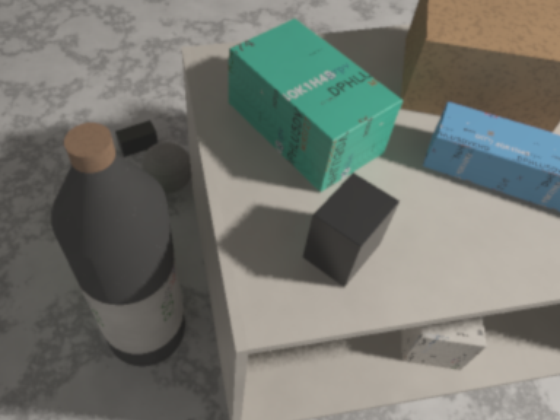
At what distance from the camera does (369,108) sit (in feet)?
1.28

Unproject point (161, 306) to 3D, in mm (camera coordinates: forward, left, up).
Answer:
(467, 107, -87)

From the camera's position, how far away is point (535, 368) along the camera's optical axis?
1.943 ft

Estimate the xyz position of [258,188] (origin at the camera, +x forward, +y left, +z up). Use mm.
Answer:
(416, 17, 17)

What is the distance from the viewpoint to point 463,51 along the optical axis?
0.42m

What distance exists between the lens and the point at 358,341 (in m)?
0.59

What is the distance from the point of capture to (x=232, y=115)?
0.46m

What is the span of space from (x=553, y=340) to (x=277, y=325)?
401mm

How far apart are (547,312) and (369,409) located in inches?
9.39

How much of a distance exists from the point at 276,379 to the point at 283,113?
0.966ft

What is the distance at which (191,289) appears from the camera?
614 mm

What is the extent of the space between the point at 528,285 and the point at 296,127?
19.6 centimetres

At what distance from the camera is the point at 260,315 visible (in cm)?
35.5

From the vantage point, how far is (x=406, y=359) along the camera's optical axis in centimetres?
57.6

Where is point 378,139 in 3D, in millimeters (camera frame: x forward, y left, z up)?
(418, -76, 55)

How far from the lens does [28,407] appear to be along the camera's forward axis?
52.2cm
